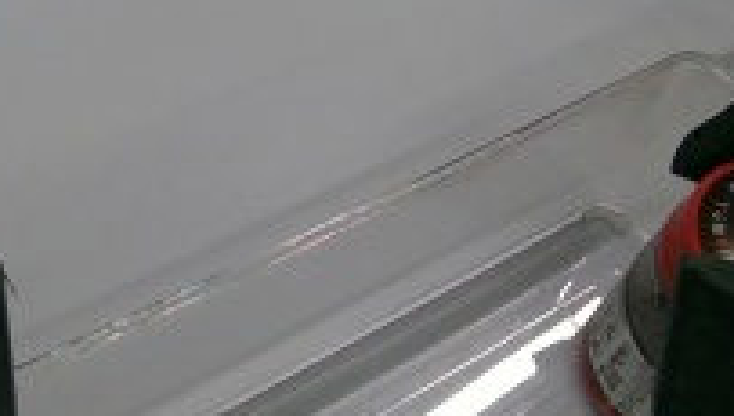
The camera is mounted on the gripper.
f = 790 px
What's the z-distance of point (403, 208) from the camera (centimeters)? Roughly 30.4 centimeters.
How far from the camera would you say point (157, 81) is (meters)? Looks like 0.327 meters.
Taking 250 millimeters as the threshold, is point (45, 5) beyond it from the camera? yes
